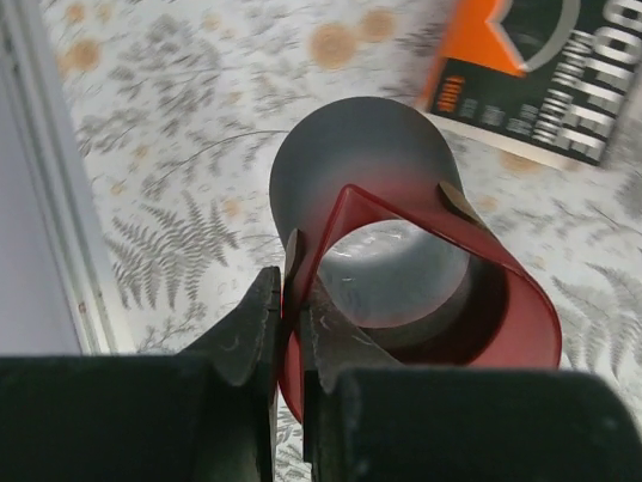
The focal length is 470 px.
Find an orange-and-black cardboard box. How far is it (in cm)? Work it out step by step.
Location: (539, 58)
Endpoints: (453, 18), (630, 86)
Apparent span = √((630 − 453)² + (86 − 18)²) = 190 px
Real span ≈ 13.1 cm
Distance = focal length × real span ÷ apparent span = 470 × 13.1 ÷ 190 = 32.4 cm
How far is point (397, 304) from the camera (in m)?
0.190
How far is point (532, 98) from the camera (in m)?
0.323
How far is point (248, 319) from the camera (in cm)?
9.7
